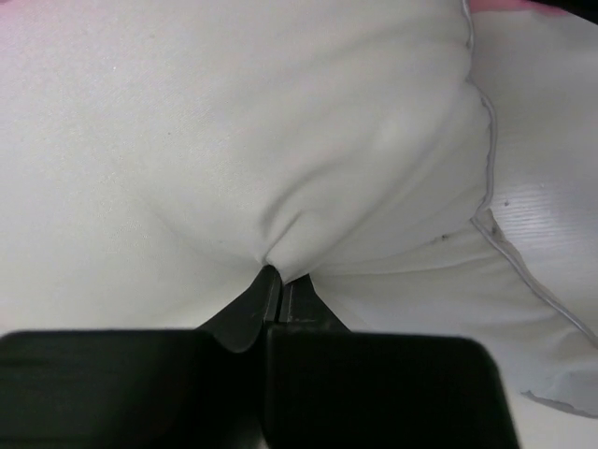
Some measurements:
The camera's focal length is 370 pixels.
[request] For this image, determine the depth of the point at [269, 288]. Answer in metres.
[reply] The depth is 0.109 m.
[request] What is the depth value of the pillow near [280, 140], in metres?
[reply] The depth is 0.206 m.
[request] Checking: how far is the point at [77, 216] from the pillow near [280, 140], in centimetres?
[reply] roughly 22.6 cm
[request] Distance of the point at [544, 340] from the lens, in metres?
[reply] Its depth is about 0.282 m.
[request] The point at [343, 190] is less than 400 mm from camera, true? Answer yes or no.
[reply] Yes
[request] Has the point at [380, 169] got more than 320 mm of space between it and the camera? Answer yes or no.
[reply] No
